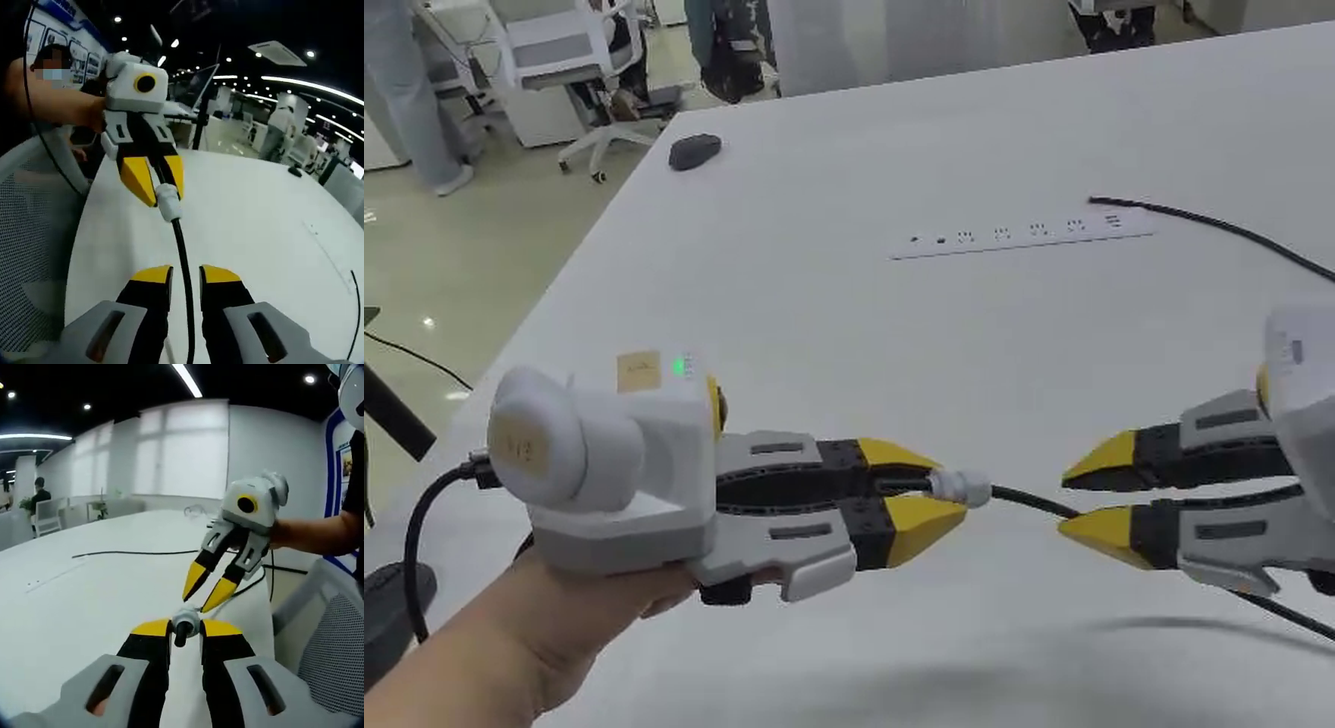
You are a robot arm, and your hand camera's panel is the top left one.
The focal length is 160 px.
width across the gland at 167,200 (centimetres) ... 1.8
